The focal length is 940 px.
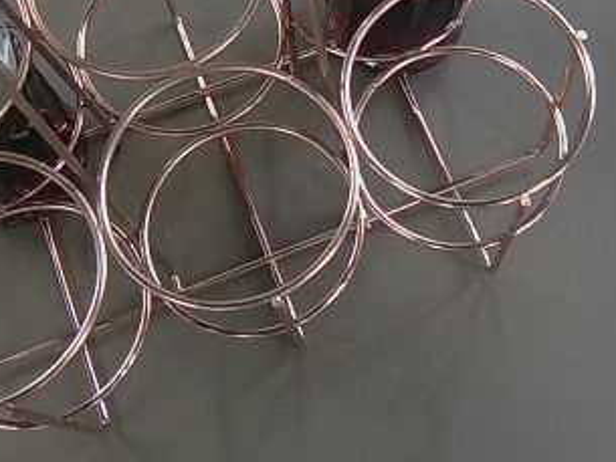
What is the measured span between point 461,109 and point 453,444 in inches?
5.97

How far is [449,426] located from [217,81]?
19.1 cm

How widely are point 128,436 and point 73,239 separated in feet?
0.300

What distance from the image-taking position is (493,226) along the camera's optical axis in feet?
1.374

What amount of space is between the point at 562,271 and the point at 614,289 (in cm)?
2.4

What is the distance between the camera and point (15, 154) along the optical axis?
1.084 feet

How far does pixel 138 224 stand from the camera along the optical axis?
0.433 meters

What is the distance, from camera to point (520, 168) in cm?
42.4

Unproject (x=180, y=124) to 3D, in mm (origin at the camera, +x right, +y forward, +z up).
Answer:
(-59, 443, 50)

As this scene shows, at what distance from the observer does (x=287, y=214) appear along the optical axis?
0.427 metres

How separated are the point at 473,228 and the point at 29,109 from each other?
20.9 centimetres

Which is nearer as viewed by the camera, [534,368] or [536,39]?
[534,368]

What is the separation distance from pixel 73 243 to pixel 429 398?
0.564ft

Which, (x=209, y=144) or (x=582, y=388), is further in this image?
(x=209, y=144)

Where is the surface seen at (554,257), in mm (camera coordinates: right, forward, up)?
(110, 412, -12)

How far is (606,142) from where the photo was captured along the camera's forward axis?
423 millimetres

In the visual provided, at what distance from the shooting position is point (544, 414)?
1.296 feet

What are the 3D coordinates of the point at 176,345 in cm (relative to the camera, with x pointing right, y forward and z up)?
(-5.6, 41.5, -4.9)

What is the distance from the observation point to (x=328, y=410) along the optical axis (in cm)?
40.3

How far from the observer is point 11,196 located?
1.288ft

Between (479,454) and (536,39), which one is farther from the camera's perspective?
(536,39)
